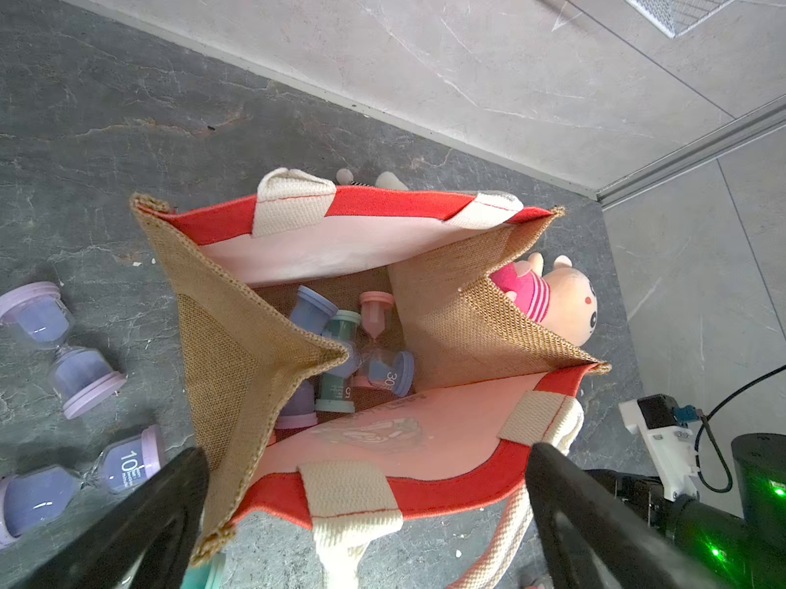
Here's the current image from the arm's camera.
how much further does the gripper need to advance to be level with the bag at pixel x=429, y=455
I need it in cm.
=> ~6.8 cm
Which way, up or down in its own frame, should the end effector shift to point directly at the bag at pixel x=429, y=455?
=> down
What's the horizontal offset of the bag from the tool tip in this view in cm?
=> right 3.6 cm
